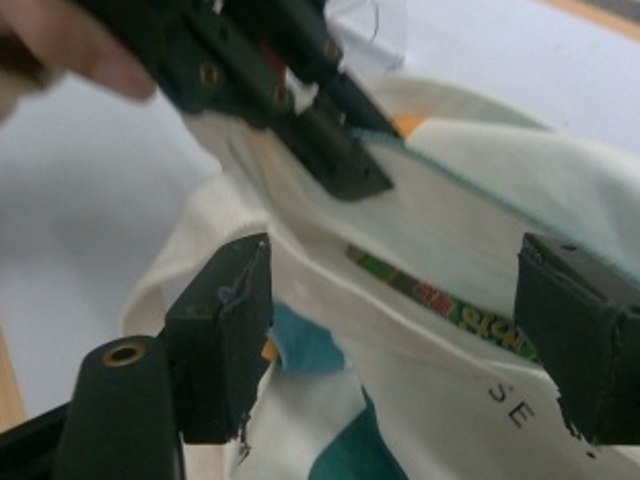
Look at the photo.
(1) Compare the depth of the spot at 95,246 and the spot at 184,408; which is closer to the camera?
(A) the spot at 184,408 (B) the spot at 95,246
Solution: A
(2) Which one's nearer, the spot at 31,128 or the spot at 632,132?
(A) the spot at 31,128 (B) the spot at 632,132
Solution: B
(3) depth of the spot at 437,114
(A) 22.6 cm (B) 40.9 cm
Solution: A
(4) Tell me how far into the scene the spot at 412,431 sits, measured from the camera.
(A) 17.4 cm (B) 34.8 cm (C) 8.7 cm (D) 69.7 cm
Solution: A
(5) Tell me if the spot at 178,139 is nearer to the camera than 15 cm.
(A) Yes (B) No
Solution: B
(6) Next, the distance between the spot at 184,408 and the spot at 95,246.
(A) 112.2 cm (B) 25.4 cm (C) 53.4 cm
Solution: B
